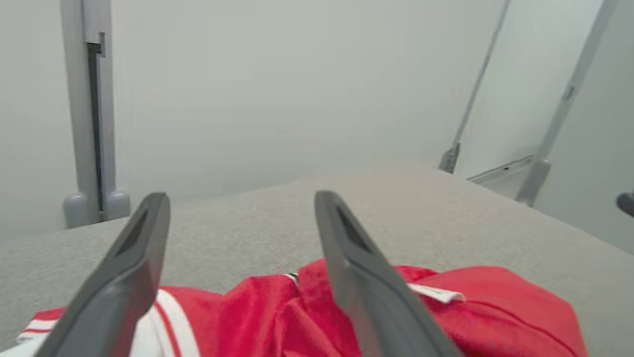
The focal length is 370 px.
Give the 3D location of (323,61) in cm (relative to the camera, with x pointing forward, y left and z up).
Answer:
(77.5, -1.1, 24.0)

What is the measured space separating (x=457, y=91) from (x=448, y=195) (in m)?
0.651

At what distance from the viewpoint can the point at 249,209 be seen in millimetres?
419

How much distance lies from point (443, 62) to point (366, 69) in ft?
0.931

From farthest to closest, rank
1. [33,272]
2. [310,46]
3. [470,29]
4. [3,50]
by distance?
1. [470,29]
2. [310,46]
3. [3,50]
4. [33,272]

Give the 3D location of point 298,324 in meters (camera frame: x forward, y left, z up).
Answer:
(0.207, 0.011, -0.081)

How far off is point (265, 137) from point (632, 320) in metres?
0.596

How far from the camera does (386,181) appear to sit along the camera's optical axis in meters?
0.595

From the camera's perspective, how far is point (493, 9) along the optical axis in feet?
3.517

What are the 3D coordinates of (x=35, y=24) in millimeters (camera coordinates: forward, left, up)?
(436, 376, 210)

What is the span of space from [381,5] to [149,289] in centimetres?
84.7

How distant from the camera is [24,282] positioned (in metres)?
0.242

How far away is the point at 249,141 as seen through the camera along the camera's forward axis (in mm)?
747

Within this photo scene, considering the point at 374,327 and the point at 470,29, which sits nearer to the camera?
the point at 374,327

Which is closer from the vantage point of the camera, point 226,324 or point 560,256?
point 226,324

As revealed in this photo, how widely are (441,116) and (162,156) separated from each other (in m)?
0.835

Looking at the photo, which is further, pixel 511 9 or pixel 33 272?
pixel 511 9

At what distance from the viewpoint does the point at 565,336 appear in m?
0.188

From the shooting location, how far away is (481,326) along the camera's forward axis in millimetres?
191

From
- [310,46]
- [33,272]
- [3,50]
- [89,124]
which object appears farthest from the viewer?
[310,46]

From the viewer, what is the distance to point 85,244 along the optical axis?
29.8 cm

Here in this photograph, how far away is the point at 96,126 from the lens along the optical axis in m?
0.548

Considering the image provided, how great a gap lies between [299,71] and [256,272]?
53.1 cm
